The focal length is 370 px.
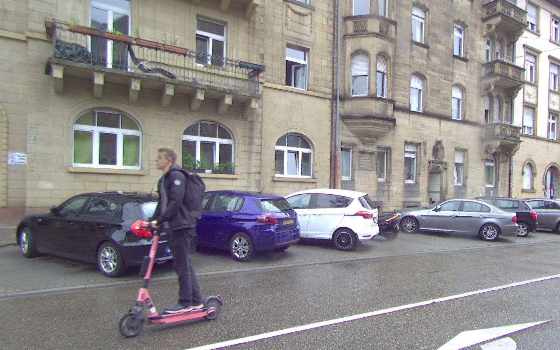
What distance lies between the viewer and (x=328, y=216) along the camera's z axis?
985cm

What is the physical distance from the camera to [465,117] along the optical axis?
21.8 meters

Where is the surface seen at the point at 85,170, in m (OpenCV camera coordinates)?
(-6.04, -0.11, 11.83)

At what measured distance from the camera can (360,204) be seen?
9.69 metres

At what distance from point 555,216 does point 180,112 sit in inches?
647

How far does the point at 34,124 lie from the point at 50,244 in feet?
17.3

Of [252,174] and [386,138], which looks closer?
[252,174]

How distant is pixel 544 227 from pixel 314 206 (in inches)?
530

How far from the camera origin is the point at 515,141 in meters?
22.7

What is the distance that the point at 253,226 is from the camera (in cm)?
787

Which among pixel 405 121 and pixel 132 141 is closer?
pixel 132 141

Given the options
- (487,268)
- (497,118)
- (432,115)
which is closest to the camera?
(487,268)

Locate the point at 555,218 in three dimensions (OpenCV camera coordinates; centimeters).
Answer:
(1242, 186, 1578)

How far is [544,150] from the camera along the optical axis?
26.5 m

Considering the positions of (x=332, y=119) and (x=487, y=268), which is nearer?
(x=487, y=268)

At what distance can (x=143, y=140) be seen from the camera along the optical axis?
498 inches

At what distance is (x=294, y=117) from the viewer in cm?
1599

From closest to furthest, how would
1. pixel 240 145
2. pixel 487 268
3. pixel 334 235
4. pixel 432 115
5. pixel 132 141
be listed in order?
1. pixel 487 268
2. pixel 334 235
3. pixel 132 141
4. pixel 240 145
5. pixel 432 115

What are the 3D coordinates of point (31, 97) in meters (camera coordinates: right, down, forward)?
(-7.17, -2.14, 11.19)

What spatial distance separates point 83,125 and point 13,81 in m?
2.07

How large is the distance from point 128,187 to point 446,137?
17185 millimetres

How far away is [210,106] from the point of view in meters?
13.8

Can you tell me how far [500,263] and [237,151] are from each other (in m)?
9.55
